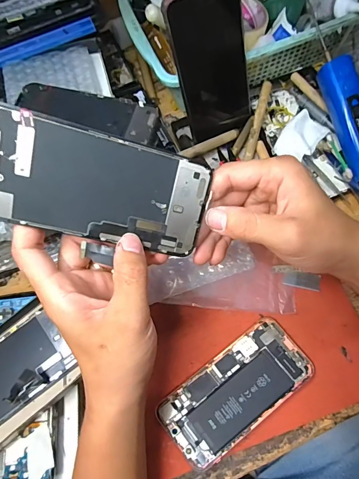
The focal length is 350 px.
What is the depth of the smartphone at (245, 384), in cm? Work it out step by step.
Opposite edges: (175, 444), (293, 340)
True size across the view ≈ 15.0 cm
Size in the image = sqrt((293 - 175)^2 + (444 - 340)^2) = 157 px
Depth = focal length * true size / size in the image = 350 * 15.0 / 157 = 33.4 cm
